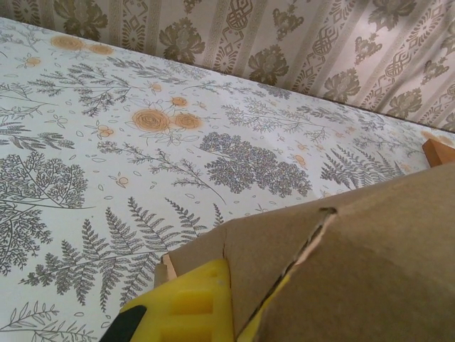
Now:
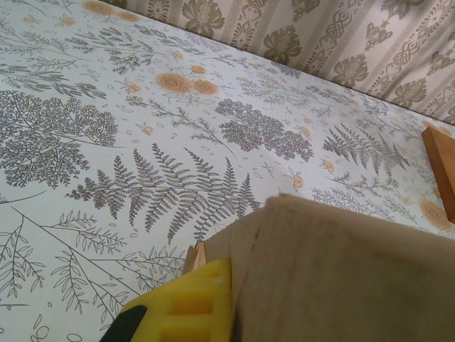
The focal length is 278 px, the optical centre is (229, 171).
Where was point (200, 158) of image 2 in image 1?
[184, 209]
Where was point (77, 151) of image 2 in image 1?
[38, 219]
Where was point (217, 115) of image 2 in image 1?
[202, 153]
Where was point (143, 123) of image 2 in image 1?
[118, 174]
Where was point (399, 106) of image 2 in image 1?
[395, 118]
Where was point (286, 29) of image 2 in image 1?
[271, 49]
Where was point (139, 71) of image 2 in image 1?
[113, 111]
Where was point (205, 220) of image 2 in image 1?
hidden
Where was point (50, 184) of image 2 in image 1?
[1, 270]
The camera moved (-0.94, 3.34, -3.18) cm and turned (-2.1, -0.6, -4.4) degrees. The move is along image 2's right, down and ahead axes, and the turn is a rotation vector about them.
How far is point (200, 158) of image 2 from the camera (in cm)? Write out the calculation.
Match in image 1: (184, 209)
Lens distortion: small
Without the rotation = (184, 209) rotated by (2.1, 0.6, 4.4) degrees = (185, 195)
Disparity in y = 195 − 158 = 37 px
Pixels from centre = 195 − 171 = 24 px
Depth = (focal length × move down − pixels from centre × move ahead) ÷ disparity = (278 × 3.34 − 24 × (-3.18)) ÷ 37 = (928.52 − (-76.32)) ÷ 37 = 1004.84 ÷ 37 = 27.2 cm
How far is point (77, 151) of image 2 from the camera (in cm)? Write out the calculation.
Match in image 1: (38, 219)
Lens distortion: small
Without the rotation = (38, 219) rotated by (2.1, 0.6, 4.4) degrees = (40, 194)
Disparity in y = 194 − 151 = 43 px
Pixels from centre = 194 − 171 = 23 px
Depth = (focal length × move down − pixels from centre × move ahead) ÷ disparity = (278 × 3.34 − 23 × (-3.18)) ÷ 43 = (928.52 − (-73.14)) ÷ 43 = 1001.66 ÷ 43 = 23.3 cm
